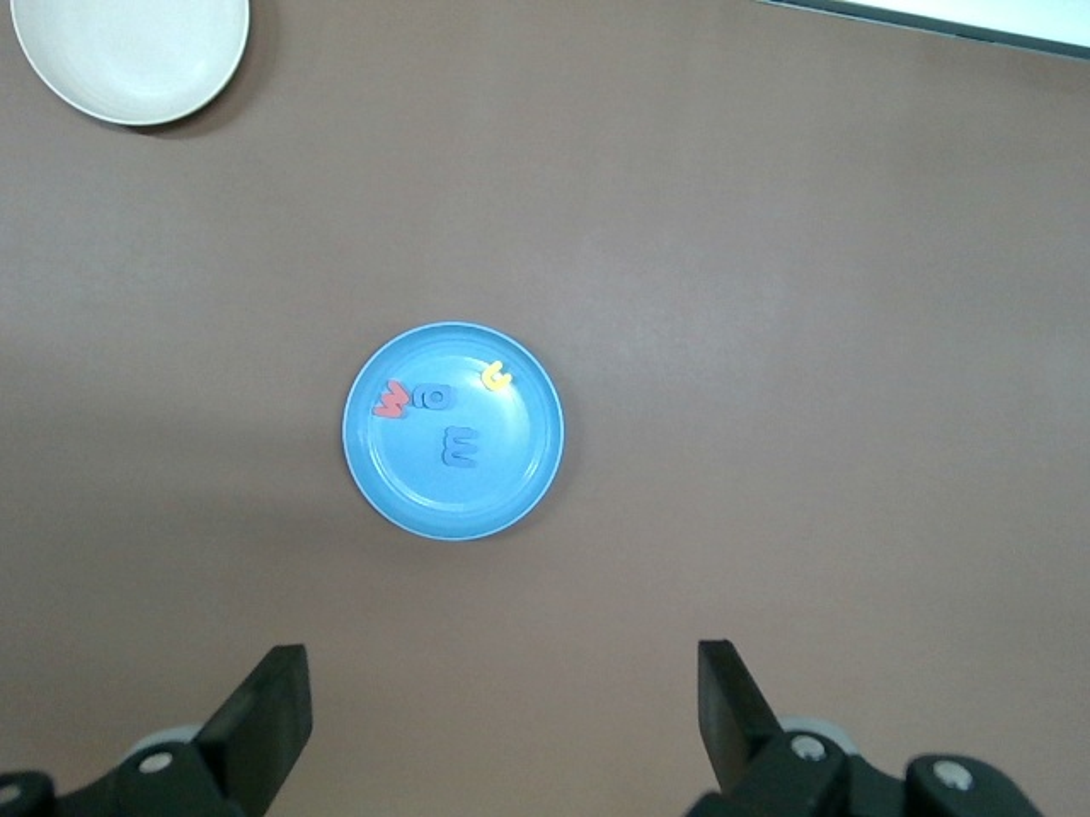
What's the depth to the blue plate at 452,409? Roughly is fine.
0.61 m

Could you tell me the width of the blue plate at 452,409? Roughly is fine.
0.20 m

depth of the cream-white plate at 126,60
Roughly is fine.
0.58 m

